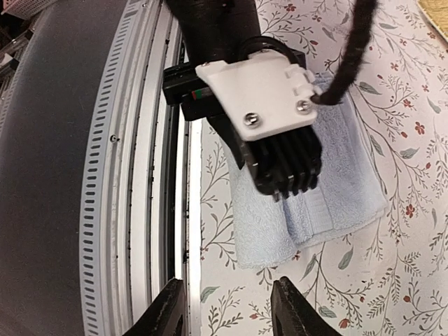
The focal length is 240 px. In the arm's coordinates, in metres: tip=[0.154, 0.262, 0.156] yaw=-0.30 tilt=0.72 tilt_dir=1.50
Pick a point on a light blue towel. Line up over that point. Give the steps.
Light blue towel: at (347, 201)
Spot straight below the gripper: (251, 259)
Gap right in the picture ~ 0.100 m
Gap up in the picture ~ 0.046 m
Picture right, in the arm's axes = (cos(yaw), sin(yaw)) = (cos(-0.30), sin(-0.30)) = (0.955, -0.296)
Picture up, in the arm's axes = (-sin(yaw), cos(yaw)) = (0.296, 0.955)
Move = gap right * picture right + gap up * picture up = 0.100 * (0.955, -0.296) + 0.046 * (0.296, 0.955) = (0.109, 0.014) m
New position = tip + move = (0.154, 0.262) + (0.109, 0.014) = (0.263, 0.276) m
Distance to move = sqrt(0.109**2 + 0.014**2) = 0.110 m
Lined up before the move (within 0.02 m)? 0.110 >= 0.02, so no
